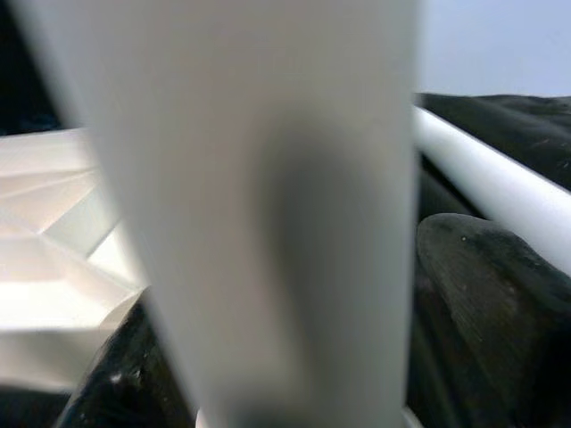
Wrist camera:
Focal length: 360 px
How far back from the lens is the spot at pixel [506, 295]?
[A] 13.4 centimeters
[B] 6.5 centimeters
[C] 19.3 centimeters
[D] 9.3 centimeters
B
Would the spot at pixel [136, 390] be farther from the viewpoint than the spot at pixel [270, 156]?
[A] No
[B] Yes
A
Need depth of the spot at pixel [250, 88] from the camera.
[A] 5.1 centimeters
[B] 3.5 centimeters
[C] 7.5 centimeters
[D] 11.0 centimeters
C
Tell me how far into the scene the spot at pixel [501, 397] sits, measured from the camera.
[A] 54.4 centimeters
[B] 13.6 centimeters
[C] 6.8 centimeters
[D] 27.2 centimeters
C
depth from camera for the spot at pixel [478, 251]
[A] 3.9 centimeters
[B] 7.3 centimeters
B
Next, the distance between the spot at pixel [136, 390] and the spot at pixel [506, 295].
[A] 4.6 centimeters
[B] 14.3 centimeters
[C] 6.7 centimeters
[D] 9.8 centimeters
C
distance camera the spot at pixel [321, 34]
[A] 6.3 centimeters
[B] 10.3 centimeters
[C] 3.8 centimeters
A
